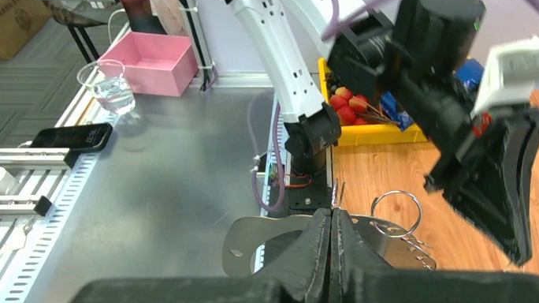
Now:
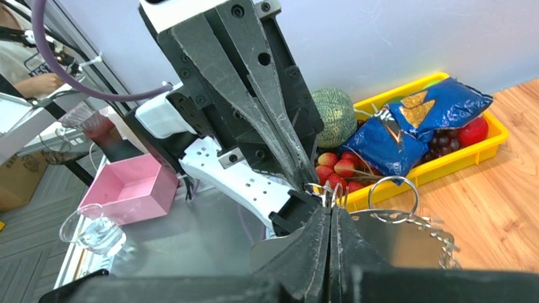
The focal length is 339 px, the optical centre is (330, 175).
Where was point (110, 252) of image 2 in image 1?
[118, 111]
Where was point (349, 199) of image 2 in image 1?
[354, 130]
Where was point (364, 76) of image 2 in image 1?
hidden
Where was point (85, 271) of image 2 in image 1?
[89, 120]
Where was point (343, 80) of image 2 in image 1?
hidden
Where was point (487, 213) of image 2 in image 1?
hidden
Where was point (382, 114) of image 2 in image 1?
hidden
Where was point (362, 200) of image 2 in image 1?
[364, 136]
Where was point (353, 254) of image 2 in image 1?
on the gripper
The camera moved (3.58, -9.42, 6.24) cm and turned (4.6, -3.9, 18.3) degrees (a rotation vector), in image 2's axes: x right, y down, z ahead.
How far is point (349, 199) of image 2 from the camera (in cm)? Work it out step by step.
Same point in image 1: (354, 130)
Lens distortion: small
With the camera's turn undone = (354, 130) rotated by (-4.6, 3.9, -18.3) degrees = (366, 148)
Disparity in y = 148 - 199 = -51 px
Pixels from centre = 148 - 175 = -27 px
Depth = (focal length * move down - pixels from centre * move ahead) / disparity = (339 * (-9.42) - (-27) * 6.24) / (-51) = (-3193.38 - (-168.48)) / (-51) = -3024.9 / (-51) = 59.3 cm
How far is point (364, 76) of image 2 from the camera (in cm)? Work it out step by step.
Same point in image 1: hidden, so can't triangulate
Depth: about 73.6 cm
